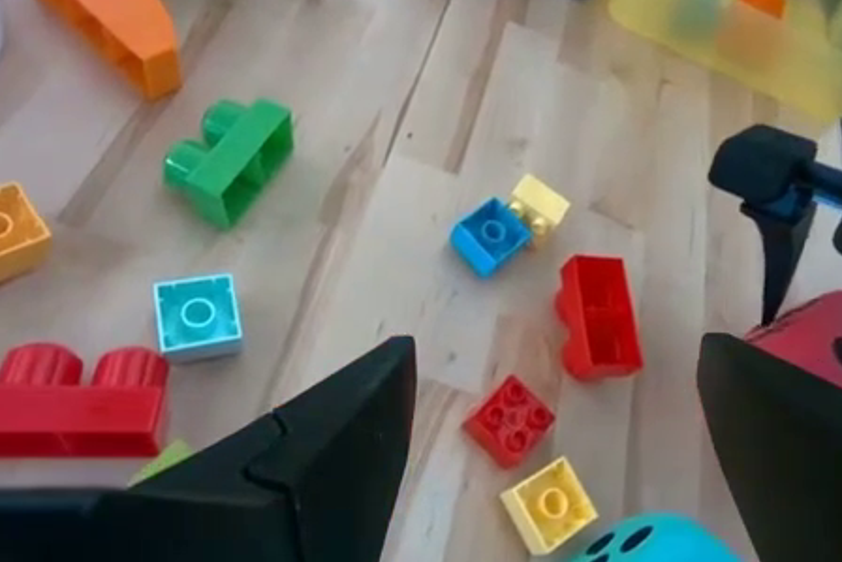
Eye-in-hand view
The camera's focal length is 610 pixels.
Input: Suppose the blue block at (493, 235) and the red two-stud plastic block at (29, 416) swapped spots. In the image, which side of the red two-stud plastic block at (29, 416) would the blue block at (493, 235) then be on: left or right?
Output: left
Input: If the two were slid sideways, each keeping its distance from the camera, until they overlapped in the picture, which of the blue block at (493, 235) or the red two-stud plastic block at (29, 416) would be on top?
Output: the red two-stud plastic block
Input: To switch this shot from landscape to portrait, suppose you rotate it a quarter turn to the left, counterclockwise. Would the green block at (222, 170) then sit below or above the blue block at (493, 235)?
Output: below
Input: To reach the green block at (222, 170) starting at the red two-stud plastic block at (29, 416), which would be the wrong way to move in the image, left or right?
Output: left
Input: Towing the red two-stud plastic block at (29, 416) and the blue block at (493, 235) away from the lens together, is the blue block at (493, 235) the trailing one?
Output: no
